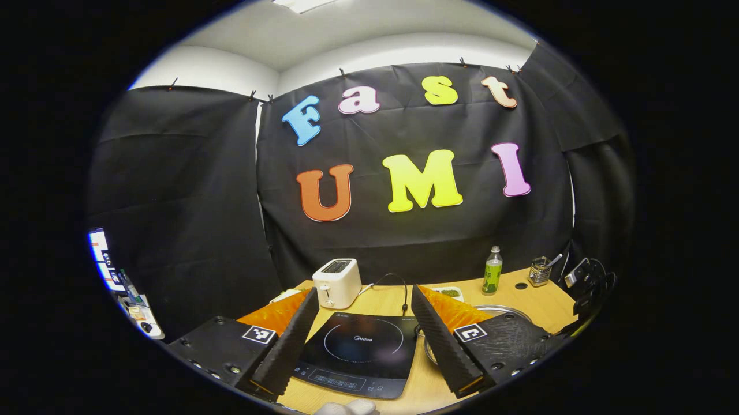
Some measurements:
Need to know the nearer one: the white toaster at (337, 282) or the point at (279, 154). white toaster at (337, 282)
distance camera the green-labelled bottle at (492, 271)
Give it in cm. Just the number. 44.9
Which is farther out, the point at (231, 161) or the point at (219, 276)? point at (231, 161)
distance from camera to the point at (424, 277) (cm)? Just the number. 76.1
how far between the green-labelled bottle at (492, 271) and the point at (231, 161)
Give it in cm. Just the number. 126.0
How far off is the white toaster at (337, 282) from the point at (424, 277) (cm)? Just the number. 42.4
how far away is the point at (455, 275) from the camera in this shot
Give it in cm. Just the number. 73.3
